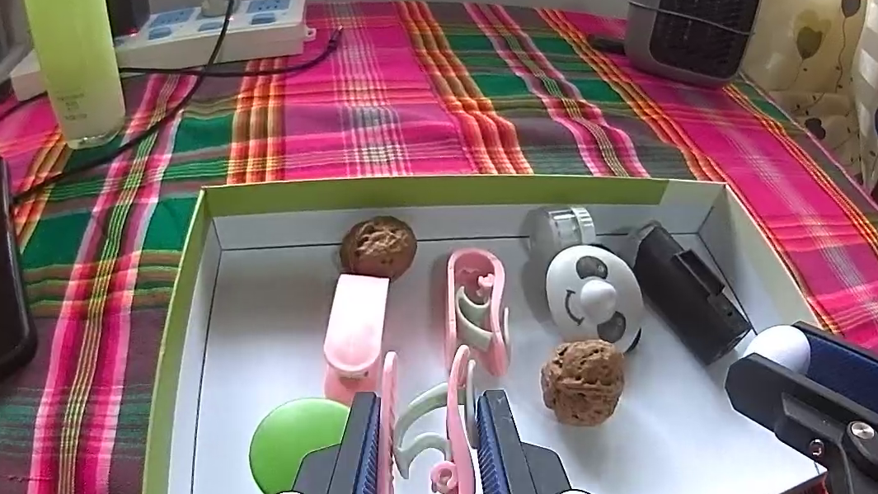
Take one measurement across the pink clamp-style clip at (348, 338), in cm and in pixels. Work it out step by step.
Physical size ≈ 1.8 cm
Edges: (325, 336), (381, 343)
Apparent size = √((381 − 325)² + (343 − 336)²) = 56 px
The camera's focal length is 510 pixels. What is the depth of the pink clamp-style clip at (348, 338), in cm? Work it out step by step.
Depth = focal length × physical size ÷ apparent size = 510 × 1.8 ÷ 56 = 16.4 cm
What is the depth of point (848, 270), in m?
0.240
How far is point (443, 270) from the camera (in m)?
0.208
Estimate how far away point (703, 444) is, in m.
0.164
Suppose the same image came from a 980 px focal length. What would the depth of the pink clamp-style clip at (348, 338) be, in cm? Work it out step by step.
Depth = focal length × physical size ÷ apparent size = 980 × 1.8 ÷ 56 = 31.5 cm
